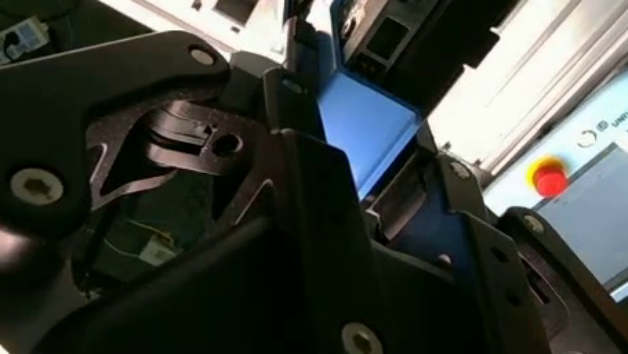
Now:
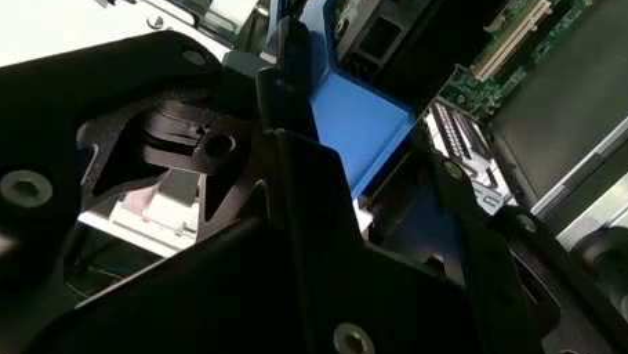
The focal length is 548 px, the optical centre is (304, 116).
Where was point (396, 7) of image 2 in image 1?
moved
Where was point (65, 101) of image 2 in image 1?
on the gripper
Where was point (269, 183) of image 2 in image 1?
on the gripper
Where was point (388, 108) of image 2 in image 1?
moved
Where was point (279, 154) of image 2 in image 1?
on the gripper
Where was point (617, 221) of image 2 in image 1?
out of view
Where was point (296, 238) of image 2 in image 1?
on the gripper
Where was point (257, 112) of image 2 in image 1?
on the gripper
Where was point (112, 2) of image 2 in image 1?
out of view
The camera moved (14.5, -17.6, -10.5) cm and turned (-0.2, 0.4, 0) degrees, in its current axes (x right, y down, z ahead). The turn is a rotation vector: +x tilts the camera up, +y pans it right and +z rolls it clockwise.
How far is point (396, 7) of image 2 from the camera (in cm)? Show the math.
Match in image 1: it moved, so can't triangulate
Estimated depth: about 12.4 cm
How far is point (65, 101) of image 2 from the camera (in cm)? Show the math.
Match in image 1: it moves with the camera, so can't triangulate
Estimated depth: about 8.2 cm
